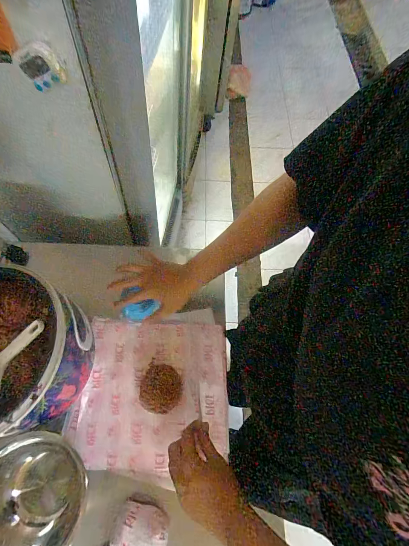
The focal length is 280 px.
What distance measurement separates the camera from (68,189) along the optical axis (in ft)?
2.090

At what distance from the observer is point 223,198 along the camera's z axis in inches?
81.69

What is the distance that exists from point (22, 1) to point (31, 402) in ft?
1.614

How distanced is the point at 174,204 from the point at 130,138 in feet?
3.688

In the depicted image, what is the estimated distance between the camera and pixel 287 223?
45.3 cm

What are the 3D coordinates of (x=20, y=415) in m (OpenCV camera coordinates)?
(-0.242, 0.185, 0.359)

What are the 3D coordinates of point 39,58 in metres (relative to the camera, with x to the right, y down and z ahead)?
(-0.223, -0.288, 0.338)

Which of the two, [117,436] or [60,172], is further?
[60,172]

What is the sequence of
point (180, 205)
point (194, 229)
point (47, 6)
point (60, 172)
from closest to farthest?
point (47, 6) < point (60, 172) < point (180, 205) < point (194, 229)

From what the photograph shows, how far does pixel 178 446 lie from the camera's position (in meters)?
0.465

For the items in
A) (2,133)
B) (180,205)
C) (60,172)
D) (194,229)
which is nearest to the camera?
(2,133)

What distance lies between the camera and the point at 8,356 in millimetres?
412

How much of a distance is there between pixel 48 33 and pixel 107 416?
0.617m

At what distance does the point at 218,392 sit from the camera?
57.5cm

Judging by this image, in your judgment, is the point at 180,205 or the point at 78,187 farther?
the point at 180,205

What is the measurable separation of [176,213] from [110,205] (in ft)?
3.349

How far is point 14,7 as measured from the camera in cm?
29.1

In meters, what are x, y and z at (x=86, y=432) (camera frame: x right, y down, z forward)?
(-0.224, 0.293, 0.526)

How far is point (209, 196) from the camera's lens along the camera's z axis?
2000 millimetres

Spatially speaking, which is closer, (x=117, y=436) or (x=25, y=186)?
(x=117, y=436)

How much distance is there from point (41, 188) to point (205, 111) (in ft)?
5.248

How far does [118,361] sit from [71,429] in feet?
0.460

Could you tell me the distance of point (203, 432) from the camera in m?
0.486
